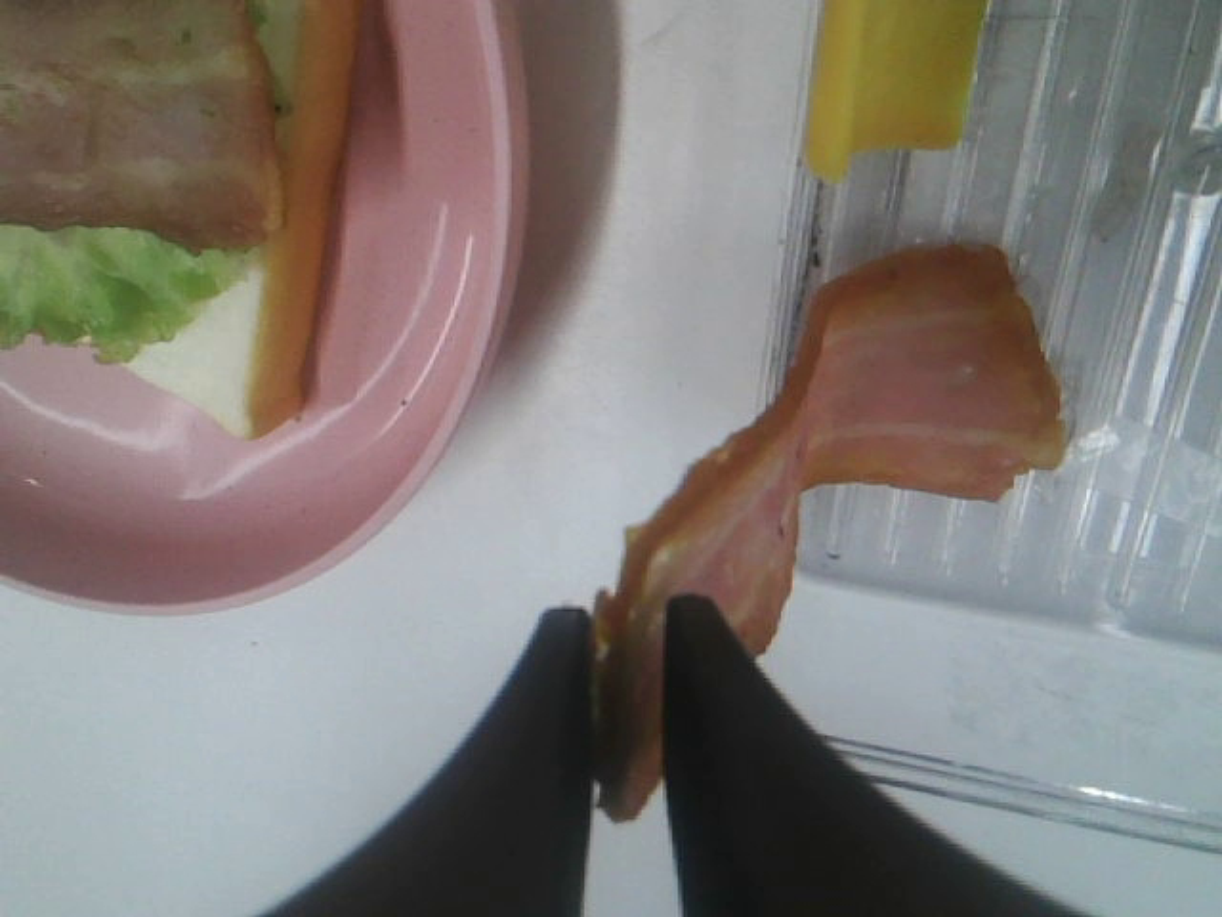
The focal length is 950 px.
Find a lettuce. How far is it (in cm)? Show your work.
Location: (121, 291)
Endpoints: (122, 360), (125, 230)
Apparent size = sqrt((125 - 122)^2 + (360 - 230)^2) = 130 px
Actual size ≈ 2.8 cm
Depth = focal length * actual size / apparent size = 950 * 2.8 / 130 = 20.5 cm
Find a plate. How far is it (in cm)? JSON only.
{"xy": [138, 507], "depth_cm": 23.1}
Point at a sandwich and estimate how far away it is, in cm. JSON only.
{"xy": [172, 128], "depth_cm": 17.3}
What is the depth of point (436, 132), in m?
0.186
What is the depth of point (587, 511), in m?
0.218
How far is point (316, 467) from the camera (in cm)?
21.8
